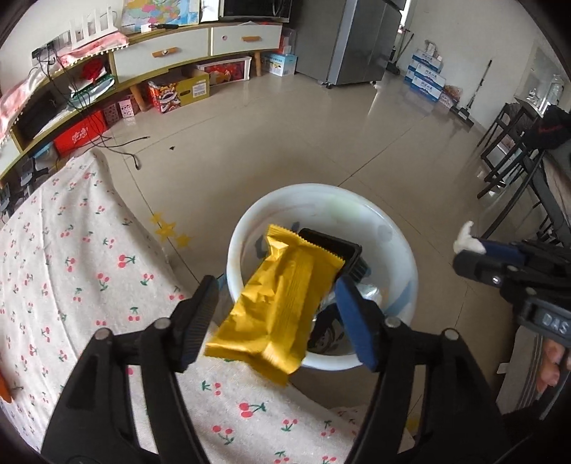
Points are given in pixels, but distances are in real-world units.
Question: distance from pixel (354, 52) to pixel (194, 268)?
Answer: About 147.4 cm

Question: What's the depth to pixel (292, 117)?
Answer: About 90.6 cm

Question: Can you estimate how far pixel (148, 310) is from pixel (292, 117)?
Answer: About 95.8 cm

